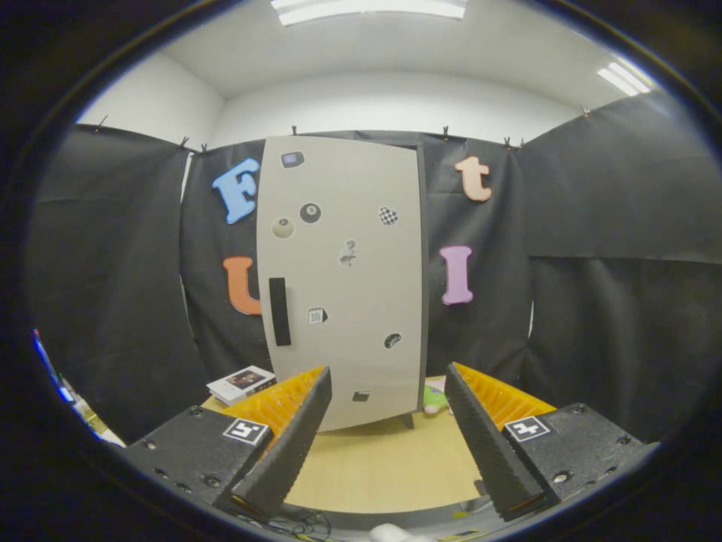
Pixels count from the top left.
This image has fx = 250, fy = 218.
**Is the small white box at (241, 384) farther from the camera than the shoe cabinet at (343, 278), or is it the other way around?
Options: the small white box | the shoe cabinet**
the small white box

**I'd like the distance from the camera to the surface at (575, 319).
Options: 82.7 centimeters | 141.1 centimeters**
82.7 centimeters

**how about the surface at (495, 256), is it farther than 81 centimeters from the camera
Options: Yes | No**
Yes

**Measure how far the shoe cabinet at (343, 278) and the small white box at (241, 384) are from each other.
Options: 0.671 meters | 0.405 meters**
0.671 meters

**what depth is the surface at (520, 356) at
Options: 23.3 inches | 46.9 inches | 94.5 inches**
46.9 inches

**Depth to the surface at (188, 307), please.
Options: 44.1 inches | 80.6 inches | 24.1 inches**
44.1 inches

